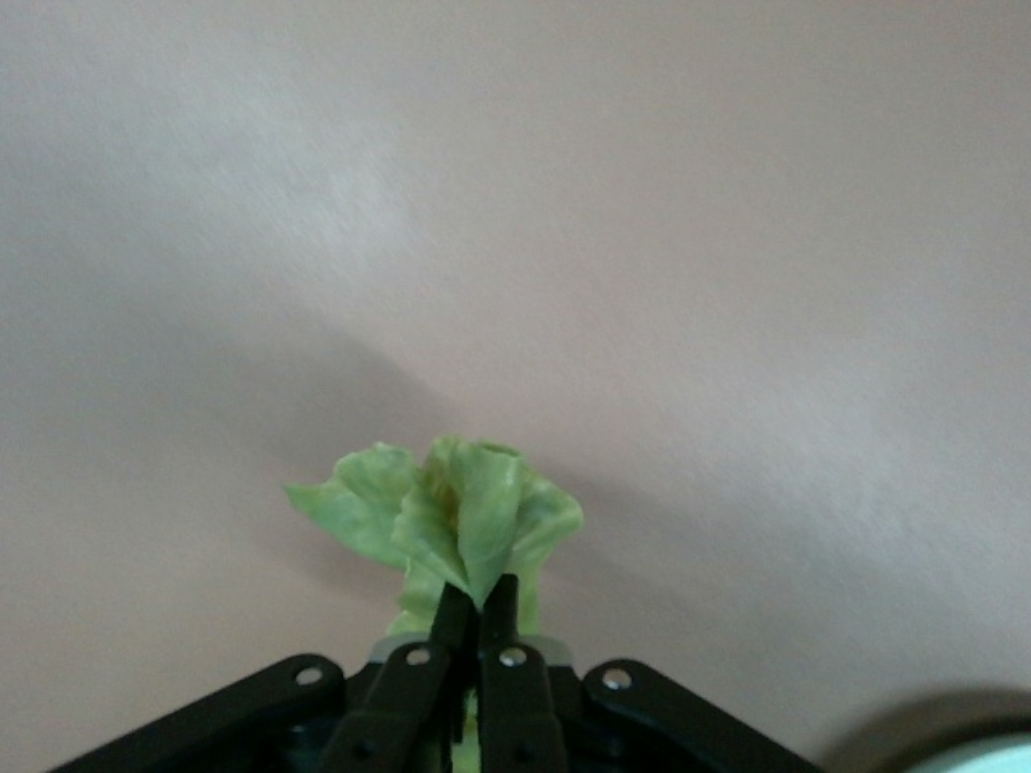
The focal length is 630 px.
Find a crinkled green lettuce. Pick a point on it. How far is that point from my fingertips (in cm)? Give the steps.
Where the fingertips would meet: at (481, 629), depth ≈ 16.4 cm
Crinkled green lettuce: at (463, 519), depth ≈ 15.6 cm
Ahead = object depth - fingertip depth = 15.6 - 16.4 = -0.8 cm
Right of the fingertips ≈ -0.4 cm
Down from the fingertips ≈ -3.1 cm
Distance = sqrt(ahead^2 + right^2 + down^2) = sqrt((-0.8)^2 + (-0.4)^2 + (-3.1)^2) = 3.2 cm
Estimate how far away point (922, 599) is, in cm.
26.0
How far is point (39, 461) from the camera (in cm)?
25.0
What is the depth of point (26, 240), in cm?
24.2
